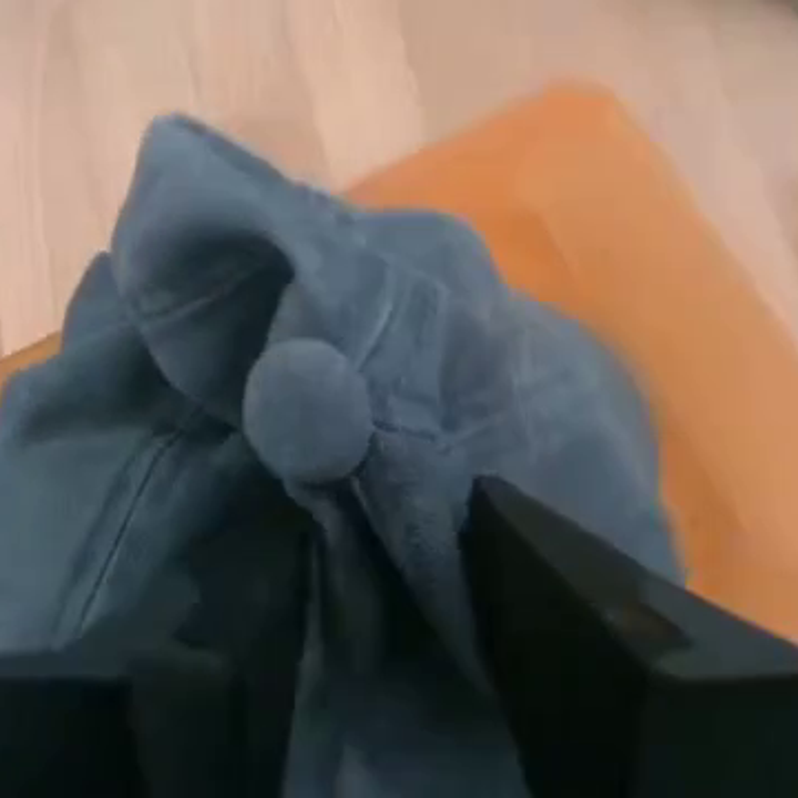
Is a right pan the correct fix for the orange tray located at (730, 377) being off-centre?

yes

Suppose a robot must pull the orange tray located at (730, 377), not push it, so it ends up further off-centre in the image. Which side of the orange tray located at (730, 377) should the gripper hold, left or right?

right

